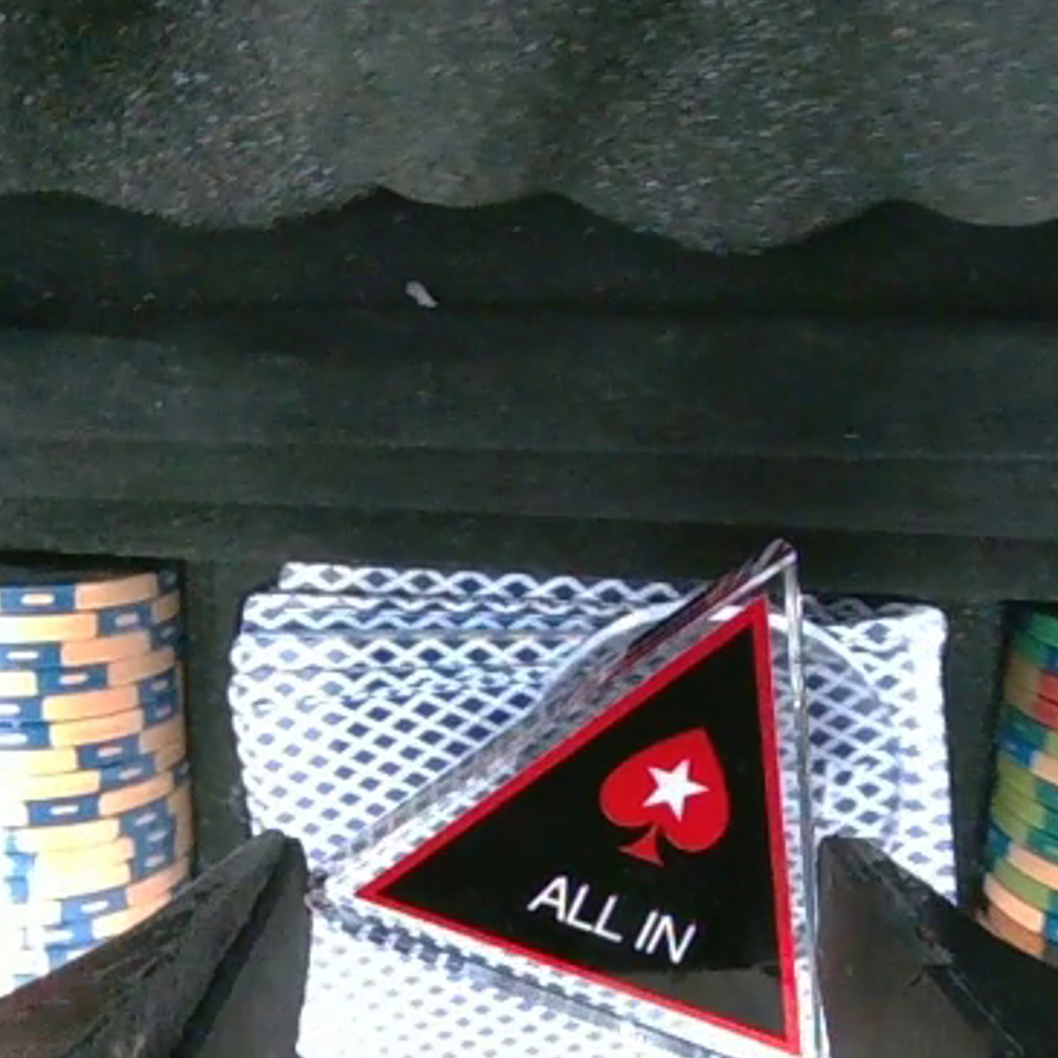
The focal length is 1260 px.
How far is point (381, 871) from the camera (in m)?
0.14
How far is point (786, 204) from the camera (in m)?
0.12
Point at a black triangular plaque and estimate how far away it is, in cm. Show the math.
Pixel: (604, 871)
Edges: (558, 743), (787, 1050)
Apparent size = sqrt((787 - 558)**2 + (1050 - 743)**2) = 383 px
True size ~ 4.5 cm
Distance = focal length * true size / apparent size = 1260 * 4.5 / 383 = 14.8 cm
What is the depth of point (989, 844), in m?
0.17
